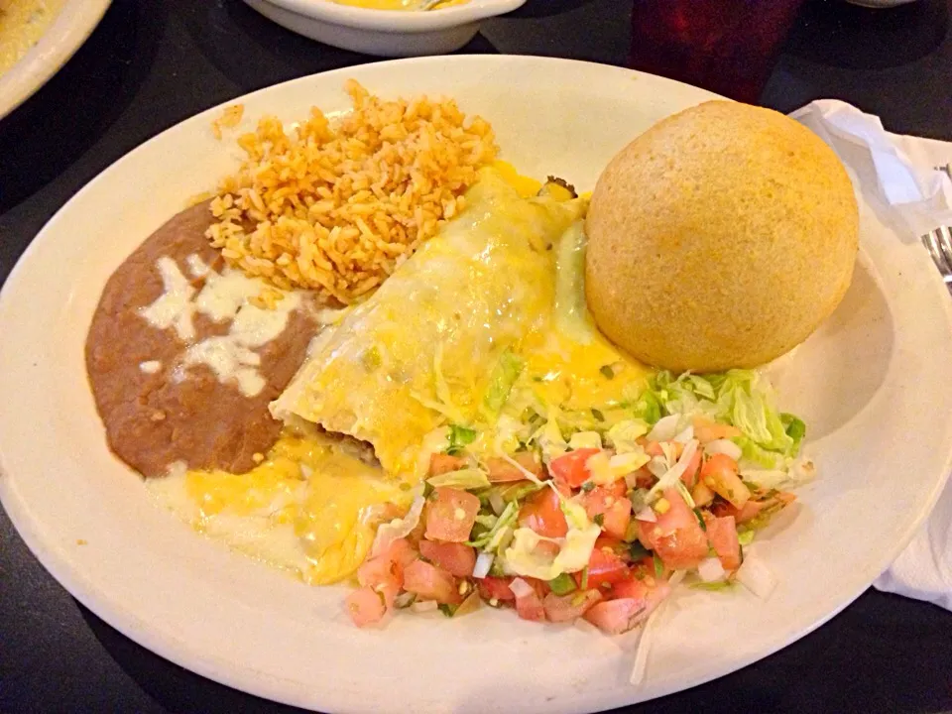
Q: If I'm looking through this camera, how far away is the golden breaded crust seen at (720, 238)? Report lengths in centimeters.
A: 32.6 cm
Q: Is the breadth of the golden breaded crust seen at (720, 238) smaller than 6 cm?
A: no
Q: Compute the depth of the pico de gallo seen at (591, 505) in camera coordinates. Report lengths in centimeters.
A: 32.0 cm
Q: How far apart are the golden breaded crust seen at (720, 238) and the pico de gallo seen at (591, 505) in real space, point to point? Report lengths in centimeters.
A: 9.3 cm
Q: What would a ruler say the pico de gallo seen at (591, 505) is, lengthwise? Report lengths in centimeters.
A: 14.5 cm
